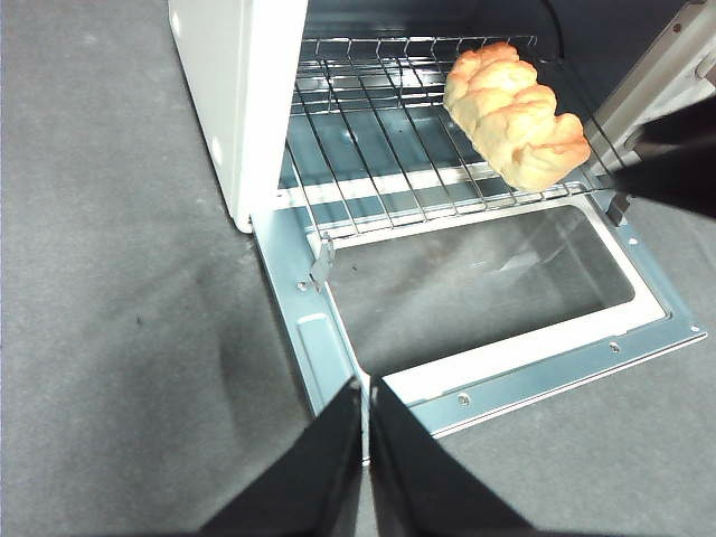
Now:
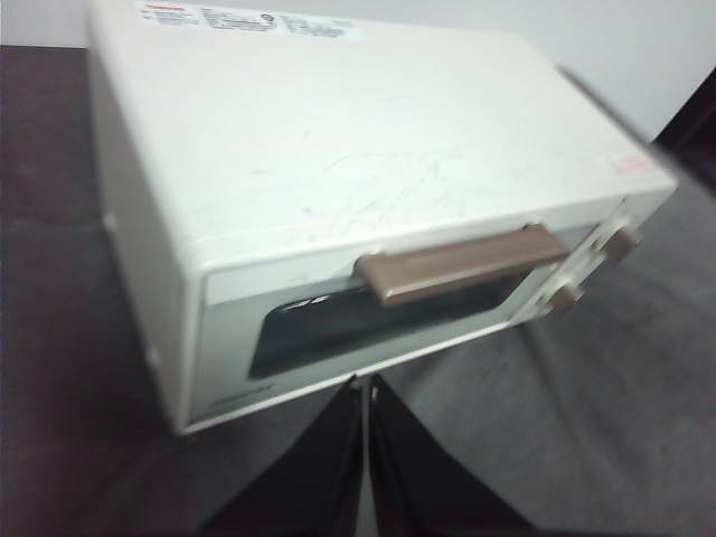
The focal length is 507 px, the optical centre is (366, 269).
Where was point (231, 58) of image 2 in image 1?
out of view
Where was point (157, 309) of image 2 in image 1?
[224, 75]
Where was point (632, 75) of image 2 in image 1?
out of view
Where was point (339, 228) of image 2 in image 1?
out of view
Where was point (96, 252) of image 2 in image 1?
[165, 69]
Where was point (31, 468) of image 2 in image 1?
[104, 248]
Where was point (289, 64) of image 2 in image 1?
out of view
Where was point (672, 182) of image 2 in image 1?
out of view
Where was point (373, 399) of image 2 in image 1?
on the gripper
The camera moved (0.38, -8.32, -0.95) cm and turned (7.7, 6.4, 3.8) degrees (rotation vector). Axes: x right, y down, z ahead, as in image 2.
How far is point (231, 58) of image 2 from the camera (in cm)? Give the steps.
Match in image 1: out of view, so can't triangulate
Estimated depth ≈ 29.8 cm
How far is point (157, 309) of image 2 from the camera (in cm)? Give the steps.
Match in image 1: (224, 75)
Lens distortion: small
Corrected for the turn = (224, 75) rotated by (-7.7, -6.4, -3.8) degrees = (157, 155)
Disparity in y = 155 − 309 = -154 px
Pixels from centre = 155 − 269 = -114 px
Depth = (focal length × move down − pixels from centre × move ahead) / disparity = (507 × (-8.32) − (-114) × (-0.95)) / (-154) = (-4218.24 − 108.3) / (-154) = -4326.54 / (-154) = 28.1 cm
